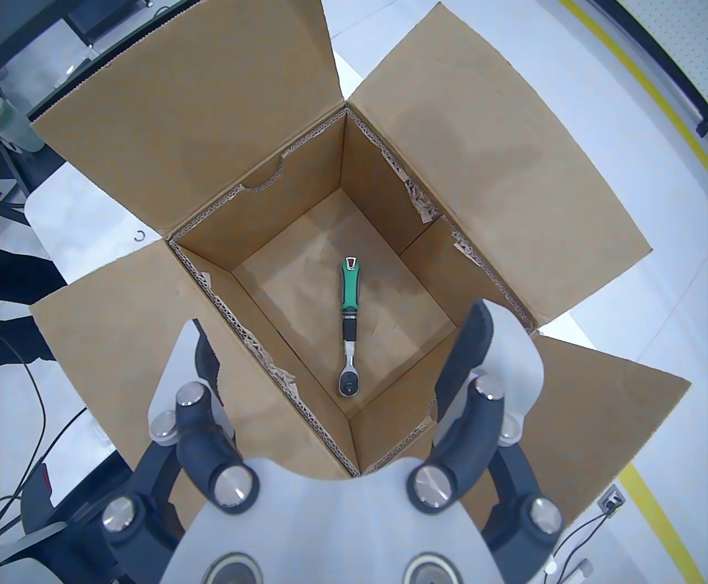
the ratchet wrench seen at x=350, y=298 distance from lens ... 391 mm
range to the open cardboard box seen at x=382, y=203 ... 353 mm
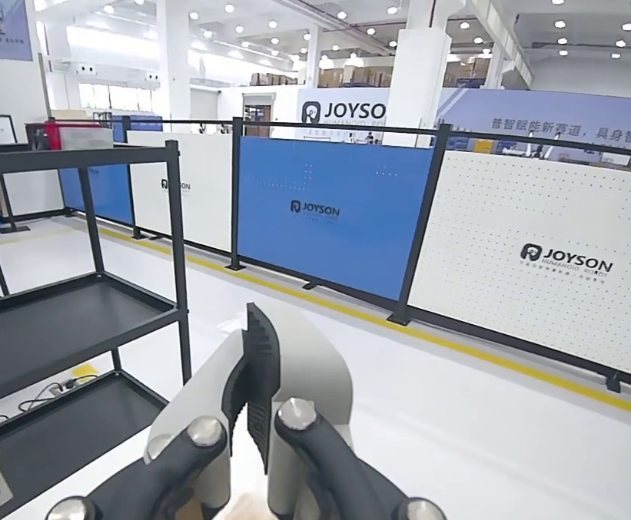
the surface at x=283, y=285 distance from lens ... 2778 mm
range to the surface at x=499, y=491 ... 1349 mm
